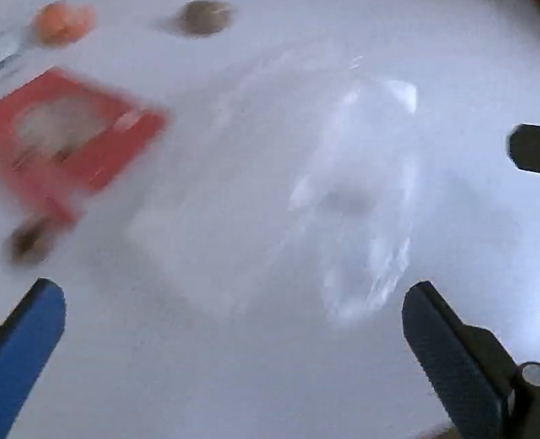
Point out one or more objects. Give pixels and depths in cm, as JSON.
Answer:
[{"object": "white counter", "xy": [240, 378], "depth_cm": 17.9}, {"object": "red wrapper", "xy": [63, 140], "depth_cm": 23.0}]

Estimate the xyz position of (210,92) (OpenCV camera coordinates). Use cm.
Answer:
(-4.0, -8.6, 27.4)

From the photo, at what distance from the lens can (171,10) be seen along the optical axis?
330 millimetres

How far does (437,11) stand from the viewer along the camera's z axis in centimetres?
37.8

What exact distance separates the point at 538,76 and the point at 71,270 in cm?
43.2

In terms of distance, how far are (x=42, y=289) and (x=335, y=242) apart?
0.516ft

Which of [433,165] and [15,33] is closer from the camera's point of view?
[433,165]

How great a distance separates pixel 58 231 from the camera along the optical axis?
0.206 metres

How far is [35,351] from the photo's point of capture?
8.5 cm

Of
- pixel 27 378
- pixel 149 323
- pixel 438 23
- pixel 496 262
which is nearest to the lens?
pixel 27 378

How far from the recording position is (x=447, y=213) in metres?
0.238

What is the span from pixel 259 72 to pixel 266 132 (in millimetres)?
61

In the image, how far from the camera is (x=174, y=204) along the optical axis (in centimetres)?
22.4

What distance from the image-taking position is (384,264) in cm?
21.6

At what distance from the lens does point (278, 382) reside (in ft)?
0.588

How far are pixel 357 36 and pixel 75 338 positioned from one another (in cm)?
31.1

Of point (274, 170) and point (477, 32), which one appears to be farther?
point (477, 32)

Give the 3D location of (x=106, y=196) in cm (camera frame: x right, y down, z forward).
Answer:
(-9.1, -1.2, 22.2)
